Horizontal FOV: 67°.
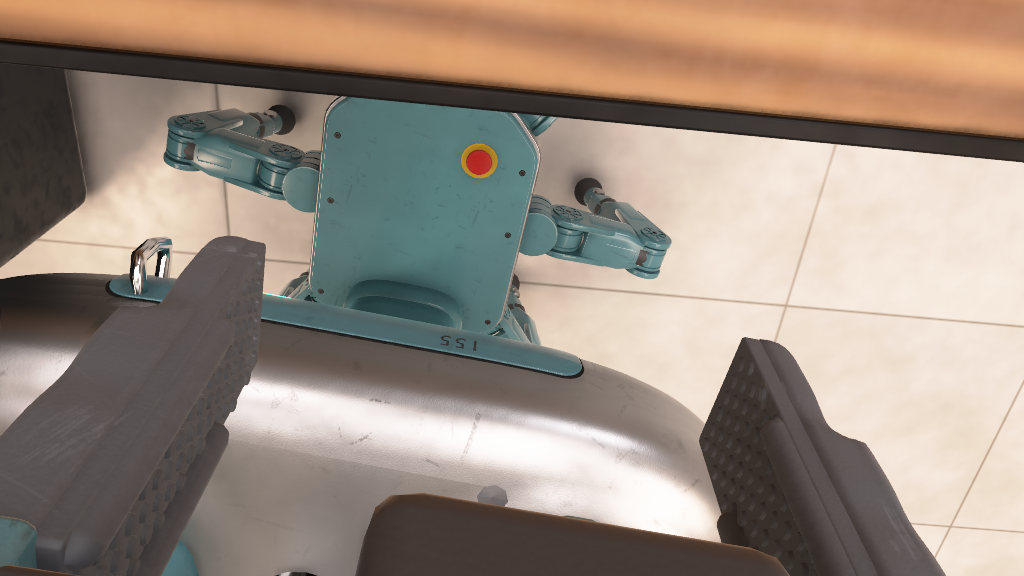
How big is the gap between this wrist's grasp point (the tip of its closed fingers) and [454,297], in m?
0.940

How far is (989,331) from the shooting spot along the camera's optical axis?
56.19 inches

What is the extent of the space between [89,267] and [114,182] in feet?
0.596

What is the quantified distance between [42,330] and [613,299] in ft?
3.655

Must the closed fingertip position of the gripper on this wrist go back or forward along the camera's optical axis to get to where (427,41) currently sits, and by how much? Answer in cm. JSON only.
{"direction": "forward", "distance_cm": 17.2}

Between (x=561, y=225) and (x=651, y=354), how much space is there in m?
0.486

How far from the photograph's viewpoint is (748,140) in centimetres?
125.6

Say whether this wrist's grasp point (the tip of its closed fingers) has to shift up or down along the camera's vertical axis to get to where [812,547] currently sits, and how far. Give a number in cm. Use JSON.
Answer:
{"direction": "down", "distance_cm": 2.5}

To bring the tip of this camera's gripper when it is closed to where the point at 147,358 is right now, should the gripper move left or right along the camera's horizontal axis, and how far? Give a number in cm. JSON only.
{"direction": "left", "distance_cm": 4.8}

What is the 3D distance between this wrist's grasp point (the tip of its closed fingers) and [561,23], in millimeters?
211

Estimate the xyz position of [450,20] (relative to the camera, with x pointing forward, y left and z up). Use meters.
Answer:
(0.326, 0.026, 0.113)

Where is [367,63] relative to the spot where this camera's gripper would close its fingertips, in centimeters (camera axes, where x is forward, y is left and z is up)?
(17.7, 6.0, 11.0)

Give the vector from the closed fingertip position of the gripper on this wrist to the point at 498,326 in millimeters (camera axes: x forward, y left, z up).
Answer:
(992, 17, -45)

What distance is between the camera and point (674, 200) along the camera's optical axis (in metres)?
1.307

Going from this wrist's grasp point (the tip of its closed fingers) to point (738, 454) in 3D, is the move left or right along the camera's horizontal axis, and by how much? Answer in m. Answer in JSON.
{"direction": "right", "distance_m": 0.046}

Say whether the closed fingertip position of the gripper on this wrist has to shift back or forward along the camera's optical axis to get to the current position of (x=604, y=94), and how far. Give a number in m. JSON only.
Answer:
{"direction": "forward", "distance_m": 0.183}

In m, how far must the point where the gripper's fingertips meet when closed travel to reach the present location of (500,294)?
0.934

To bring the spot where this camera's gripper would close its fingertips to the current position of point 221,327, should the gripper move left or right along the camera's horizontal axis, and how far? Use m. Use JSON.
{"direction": "left", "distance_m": 0.043}

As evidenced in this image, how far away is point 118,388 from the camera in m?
0.102

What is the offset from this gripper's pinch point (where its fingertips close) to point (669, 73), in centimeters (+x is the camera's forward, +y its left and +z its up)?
(17.8, -7.2, 10.6)
